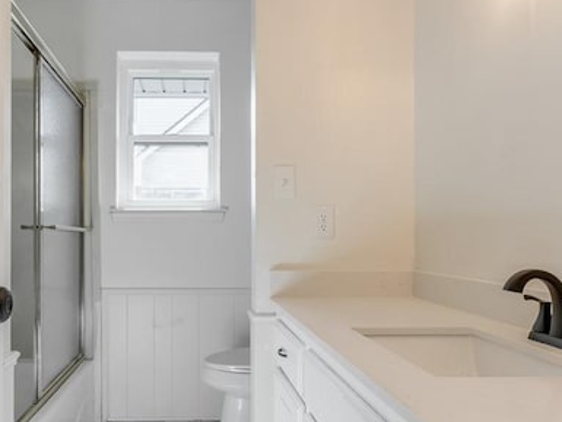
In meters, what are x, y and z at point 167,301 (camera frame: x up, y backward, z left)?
(-0.50, -2.81, 0.63)

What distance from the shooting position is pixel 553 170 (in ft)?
3.90

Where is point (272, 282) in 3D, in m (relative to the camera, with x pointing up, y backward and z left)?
(-0.26, -1.85, 0.03)

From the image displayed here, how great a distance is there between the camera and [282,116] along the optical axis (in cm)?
187

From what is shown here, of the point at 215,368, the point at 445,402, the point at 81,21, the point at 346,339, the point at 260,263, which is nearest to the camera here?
the point at 445,402

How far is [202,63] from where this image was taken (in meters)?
2.95

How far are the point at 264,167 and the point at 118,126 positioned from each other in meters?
1.32

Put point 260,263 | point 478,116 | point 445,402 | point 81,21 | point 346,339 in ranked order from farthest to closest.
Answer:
point 81,21, point 260,263, point 478,116, point 346,339, point 445,402

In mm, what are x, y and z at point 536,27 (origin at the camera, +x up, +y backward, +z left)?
(421, -1254, -584)

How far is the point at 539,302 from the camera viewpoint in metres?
1.11

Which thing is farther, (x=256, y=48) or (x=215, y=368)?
(x=215, y=368)

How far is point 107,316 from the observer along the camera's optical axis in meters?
2.77

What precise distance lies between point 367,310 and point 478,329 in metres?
0.35

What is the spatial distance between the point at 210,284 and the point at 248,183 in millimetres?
591

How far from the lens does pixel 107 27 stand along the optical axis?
2.80 m

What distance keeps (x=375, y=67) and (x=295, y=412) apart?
122 cm

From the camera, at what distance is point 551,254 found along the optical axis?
3.91 ft

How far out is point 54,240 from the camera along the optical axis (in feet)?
7.65

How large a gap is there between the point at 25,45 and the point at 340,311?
1.60 meters

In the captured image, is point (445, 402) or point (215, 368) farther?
point (215, 368)

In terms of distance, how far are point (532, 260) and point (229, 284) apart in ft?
6.03

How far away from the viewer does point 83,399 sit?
2507 millimetres

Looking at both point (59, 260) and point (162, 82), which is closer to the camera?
point (59, 260)
